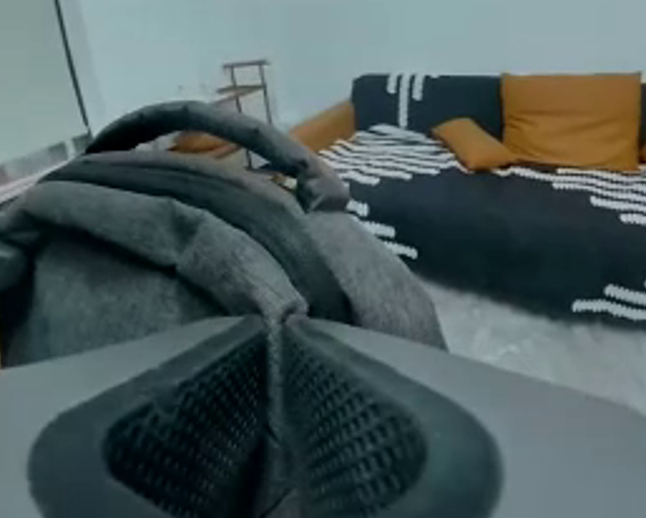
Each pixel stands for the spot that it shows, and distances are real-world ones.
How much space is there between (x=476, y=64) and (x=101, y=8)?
205.2 centimetres

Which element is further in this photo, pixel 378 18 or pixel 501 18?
pixel 378 18

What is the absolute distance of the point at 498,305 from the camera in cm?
156.7

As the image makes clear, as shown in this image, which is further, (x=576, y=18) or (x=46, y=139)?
(x=46, y=139)

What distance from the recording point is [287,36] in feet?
7.556

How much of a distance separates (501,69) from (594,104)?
1.832ft

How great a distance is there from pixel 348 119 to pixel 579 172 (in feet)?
4.164

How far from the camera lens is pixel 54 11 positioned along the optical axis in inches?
57.08

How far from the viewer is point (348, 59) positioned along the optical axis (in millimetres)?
2194

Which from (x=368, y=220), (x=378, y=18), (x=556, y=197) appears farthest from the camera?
(x=378, y=18)

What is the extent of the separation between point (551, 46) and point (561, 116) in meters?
0.449

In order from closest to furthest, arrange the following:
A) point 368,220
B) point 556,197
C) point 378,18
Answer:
1. point 556,197
2. point 368,220
3. point 378,18

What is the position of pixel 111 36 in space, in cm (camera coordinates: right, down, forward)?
(-110.5, -110.6, 156.6)

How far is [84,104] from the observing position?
179.0 centimetres

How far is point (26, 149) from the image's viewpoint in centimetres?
165.0

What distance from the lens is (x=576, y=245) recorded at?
125.5 cm

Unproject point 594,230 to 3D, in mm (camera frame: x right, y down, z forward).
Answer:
(919, -45, 1209)

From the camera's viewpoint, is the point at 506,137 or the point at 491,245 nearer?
the point at 491,245

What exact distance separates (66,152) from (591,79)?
297.0cm

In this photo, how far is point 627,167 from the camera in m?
1.436

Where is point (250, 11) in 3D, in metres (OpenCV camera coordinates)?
(-0.490, -1.711, 2.260)

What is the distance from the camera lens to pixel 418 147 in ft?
6.189

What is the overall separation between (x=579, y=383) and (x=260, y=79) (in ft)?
7.066
